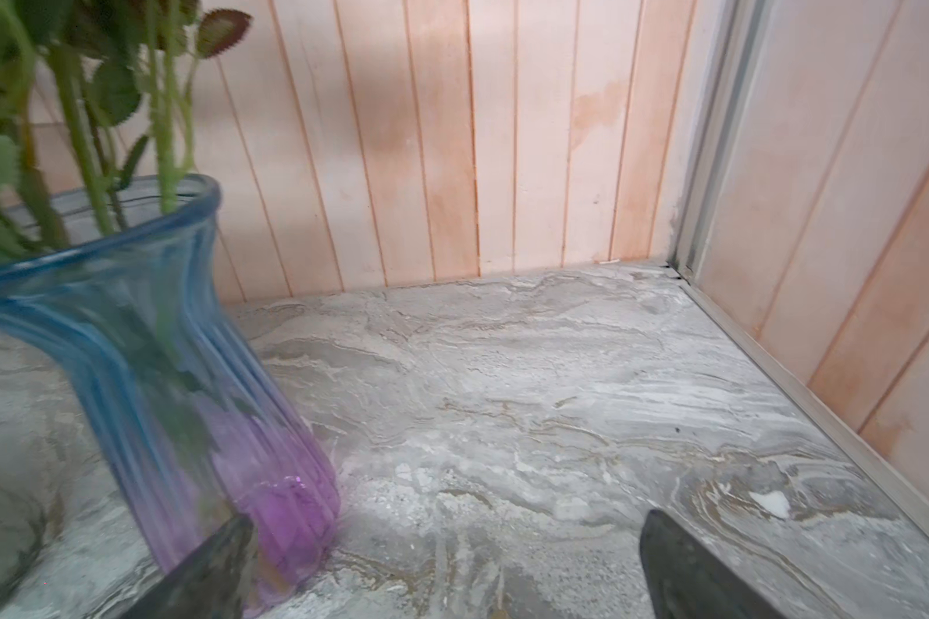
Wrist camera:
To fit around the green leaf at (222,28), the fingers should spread 2.1 cm.
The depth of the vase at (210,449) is 18.8 cm.
